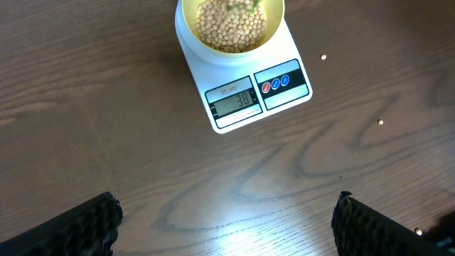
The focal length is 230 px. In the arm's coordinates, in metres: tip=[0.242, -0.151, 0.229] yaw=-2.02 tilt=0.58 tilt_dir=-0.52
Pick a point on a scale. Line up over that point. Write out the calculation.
Scale: at (252, 85)
Going straight down, the gripper lands at: (220, 171)
Error right in the image ~ 0.042 m
Error up in the image ~ 0.119 m
Image right, in the arm's axes = (cos(yaw), sin(yaw)) = (cos(-2.02), sin(-2.02)) = (-0.434, -0.901)
Image up, in the arm's axes = (-sin(yaw), cos(yaw)) = (0.901, -0.434)
Move = error right * image right + error up * image up = 0.042 * (-0.434, -0.901) + 0.119 * (0.901, -0.434) = (0.089, -0.089) m
Target = tip + move = (0.242, -0.151) + (0.089, -0.089) = (0.331, -0.240) m
Distance to move = sqrt(0.089**2 + (-0.089)**2) = 0.126 m
Lined up before the move (within 0.02 m)? 0.126 >= 0.02, so no
